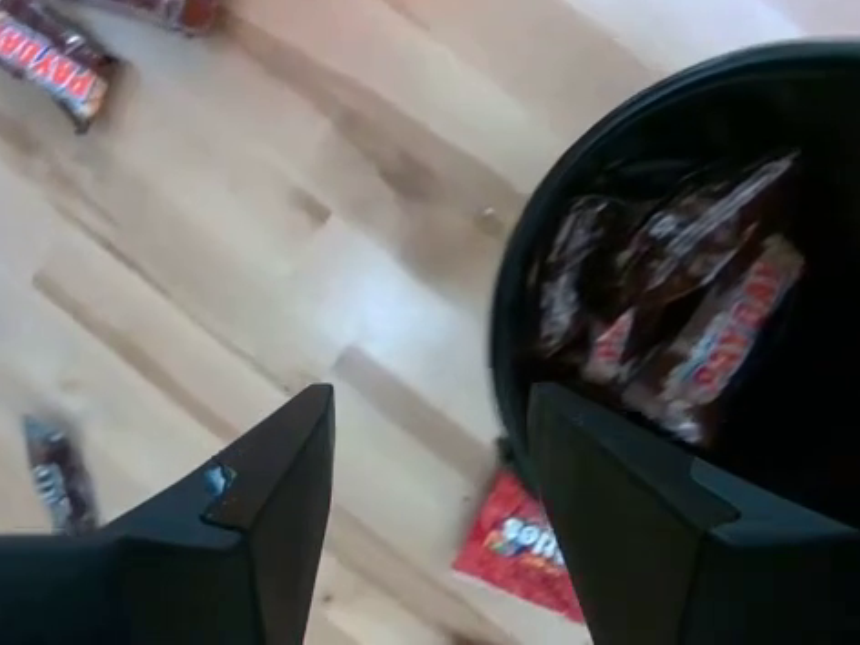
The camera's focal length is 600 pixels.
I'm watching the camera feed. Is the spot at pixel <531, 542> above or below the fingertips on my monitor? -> Below
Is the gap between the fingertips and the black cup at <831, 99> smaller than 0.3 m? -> Yes
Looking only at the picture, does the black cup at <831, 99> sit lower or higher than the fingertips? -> Higher
